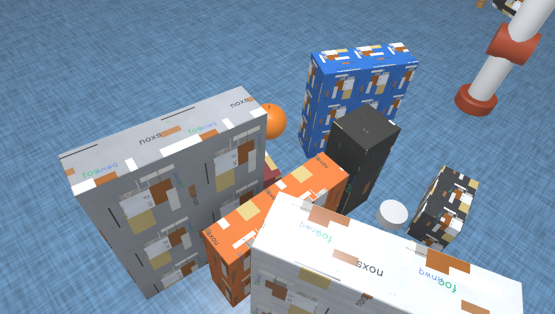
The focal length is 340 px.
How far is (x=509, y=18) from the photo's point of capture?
1147 mm

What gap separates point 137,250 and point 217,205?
0.108 metres

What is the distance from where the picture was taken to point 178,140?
1.120ft

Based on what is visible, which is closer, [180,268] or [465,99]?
[180,268]

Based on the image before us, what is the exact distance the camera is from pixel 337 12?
1098 mm

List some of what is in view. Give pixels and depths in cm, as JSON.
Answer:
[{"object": "box", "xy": [171, 183], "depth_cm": 36.0}, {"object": "cap", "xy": [391, 214], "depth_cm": 60.1}]

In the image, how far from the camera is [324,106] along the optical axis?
0.597 meters

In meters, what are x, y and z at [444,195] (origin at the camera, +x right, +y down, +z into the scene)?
(0.275, 0.064, 0.569)

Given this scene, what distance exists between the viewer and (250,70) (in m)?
0.877

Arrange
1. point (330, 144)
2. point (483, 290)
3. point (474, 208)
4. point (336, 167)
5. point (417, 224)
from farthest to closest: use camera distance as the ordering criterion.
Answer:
1. point (474, 208)
2. point (417, 224)
3. point (330, 144)
4. point (336, 167)
5. point (483, 290)

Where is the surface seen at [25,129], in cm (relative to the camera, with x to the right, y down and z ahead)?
(-51.4, -5.5, 70.3)

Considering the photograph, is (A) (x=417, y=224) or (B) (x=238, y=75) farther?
(B) (x=238, y=75)

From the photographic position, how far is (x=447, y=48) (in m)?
1.005

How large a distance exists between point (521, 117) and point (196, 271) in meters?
0.818

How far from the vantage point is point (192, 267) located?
0.523m

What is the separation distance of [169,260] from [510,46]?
0.747m

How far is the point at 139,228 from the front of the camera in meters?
0.380

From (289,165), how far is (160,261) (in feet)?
1.040
